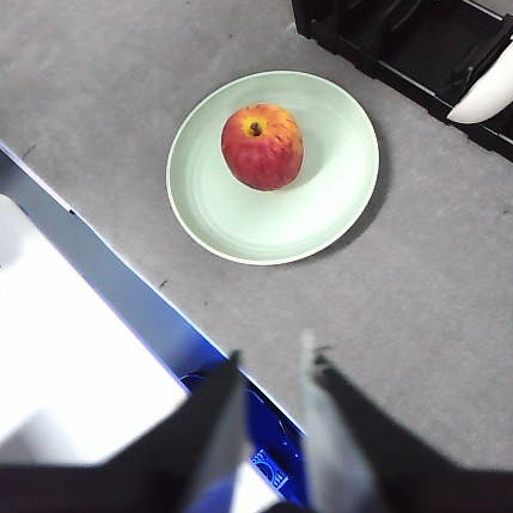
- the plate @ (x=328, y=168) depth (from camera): 19.8 inches
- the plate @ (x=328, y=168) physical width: 7.7 inches
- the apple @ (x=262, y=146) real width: 2.8 inches
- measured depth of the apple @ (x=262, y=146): 17.8 inches
